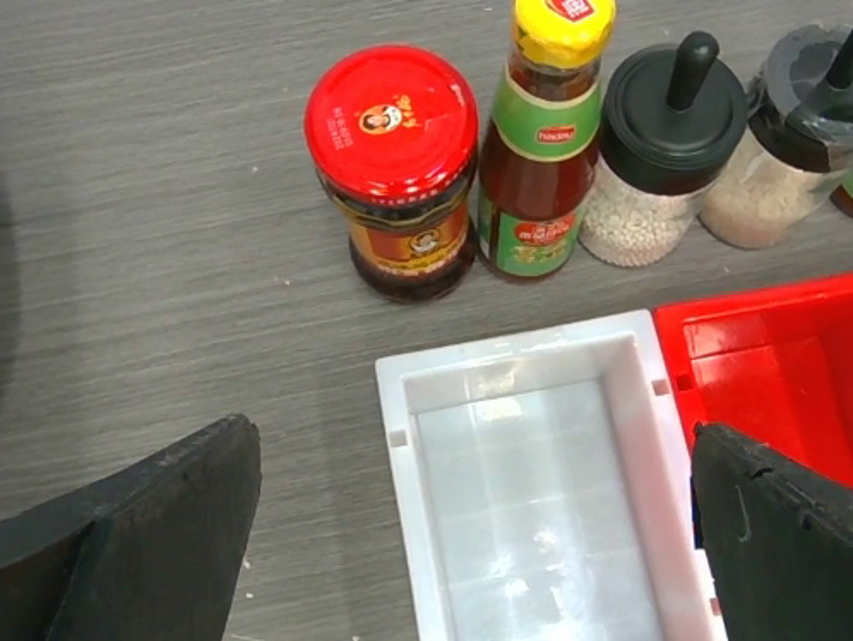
**Question:** In this picture, how far from the camera is the red-lidded dark jar located at (x=393, y=132)? Write numbers in words.
**Answer:** Twenty-eight centimetres

**Question:** For alignment with the red-lidded dark jar located at (x=393, y=132), what lateral step should the arm take? Write numbers in words.
**Answer:** Left by three centimetres

